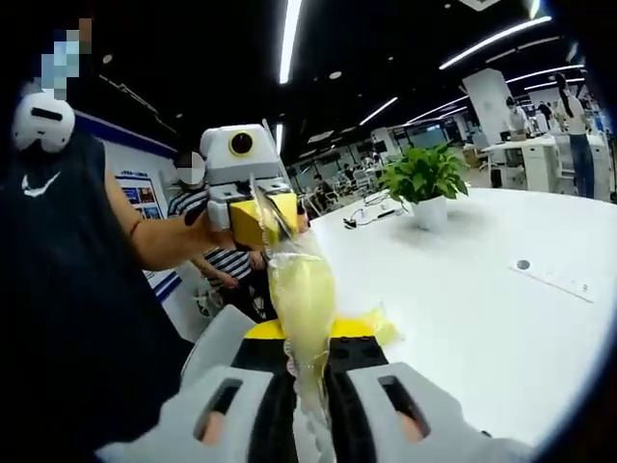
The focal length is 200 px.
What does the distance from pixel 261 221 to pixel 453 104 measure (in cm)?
634.6

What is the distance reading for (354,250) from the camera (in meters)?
0.842

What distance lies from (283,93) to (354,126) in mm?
3025

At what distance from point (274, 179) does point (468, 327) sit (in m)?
0.409

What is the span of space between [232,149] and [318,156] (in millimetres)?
5707

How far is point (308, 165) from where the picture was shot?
18.294 ft

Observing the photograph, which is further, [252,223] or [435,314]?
[435,314]

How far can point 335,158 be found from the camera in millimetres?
5565

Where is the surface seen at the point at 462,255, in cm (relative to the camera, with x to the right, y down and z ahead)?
(43.4, 7.8, 45.9)

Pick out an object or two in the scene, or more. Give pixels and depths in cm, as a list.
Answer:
- potted plant [424, 183]: 57.9 cm
- white table [463, 310]: 30.0 cm

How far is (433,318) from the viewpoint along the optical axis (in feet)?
1.077

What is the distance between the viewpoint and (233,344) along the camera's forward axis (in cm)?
34.7

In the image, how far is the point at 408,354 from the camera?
280 millimetres

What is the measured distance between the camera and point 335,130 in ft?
17.688

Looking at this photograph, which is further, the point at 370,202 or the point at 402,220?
the point at 370,202

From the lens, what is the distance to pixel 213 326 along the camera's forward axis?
0.344 m

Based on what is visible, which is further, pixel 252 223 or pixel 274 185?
pixel 274 185

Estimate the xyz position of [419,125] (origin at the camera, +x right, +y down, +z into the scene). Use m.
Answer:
(3.112, -2.904, 4.649)
